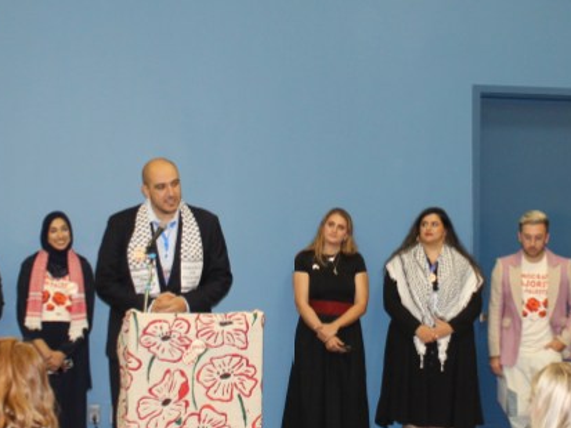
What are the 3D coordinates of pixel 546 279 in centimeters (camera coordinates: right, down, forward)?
(146, 37, 587)

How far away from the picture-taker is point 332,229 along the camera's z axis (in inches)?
228

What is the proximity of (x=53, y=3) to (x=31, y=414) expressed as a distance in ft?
12.3

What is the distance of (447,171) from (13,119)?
252 cm

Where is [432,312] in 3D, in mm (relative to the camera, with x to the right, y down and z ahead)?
(807, 544, 5781)

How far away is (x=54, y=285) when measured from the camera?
5.46 meters

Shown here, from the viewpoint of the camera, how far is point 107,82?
5.98 meters

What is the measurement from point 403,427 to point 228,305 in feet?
3.99

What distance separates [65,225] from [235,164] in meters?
1.09

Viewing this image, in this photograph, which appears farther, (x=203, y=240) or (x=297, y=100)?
(x=297, y=100)

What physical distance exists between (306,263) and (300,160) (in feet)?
2.18

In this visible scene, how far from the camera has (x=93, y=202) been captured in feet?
19.5

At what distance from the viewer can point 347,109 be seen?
6.18 m

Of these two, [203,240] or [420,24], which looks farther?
[420,24]

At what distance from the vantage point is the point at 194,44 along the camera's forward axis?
6.07 m

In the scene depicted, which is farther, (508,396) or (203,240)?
(508,396)

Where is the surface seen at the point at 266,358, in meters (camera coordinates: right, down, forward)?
(-0.11, 0.84, 6.07)

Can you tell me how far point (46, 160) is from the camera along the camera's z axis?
5.91 metres

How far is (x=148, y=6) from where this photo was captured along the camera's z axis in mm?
6036

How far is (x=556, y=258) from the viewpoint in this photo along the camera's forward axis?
5.95m

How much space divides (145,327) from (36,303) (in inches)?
59.3
